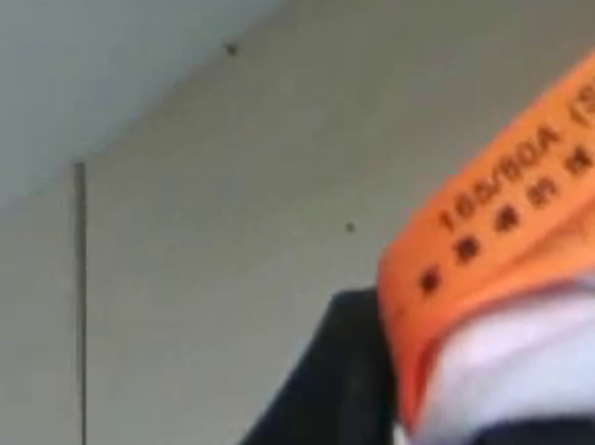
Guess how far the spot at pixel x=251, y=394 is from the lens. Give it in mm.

The spot at pixel x=251, y=394 sits about 465 mm away.

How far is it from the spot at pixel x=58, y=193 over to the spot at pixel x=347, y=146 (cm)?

My estimate is 23.4 cm.

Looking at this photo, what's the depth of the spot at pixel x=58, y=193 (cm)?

Approximately 64.7 cm.

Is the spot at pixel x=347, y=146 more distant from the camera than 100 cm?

nope

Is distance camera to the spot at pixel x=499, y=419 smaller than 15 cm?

yep

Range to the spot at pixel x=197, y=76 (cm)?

I'd say 60.1 cm.

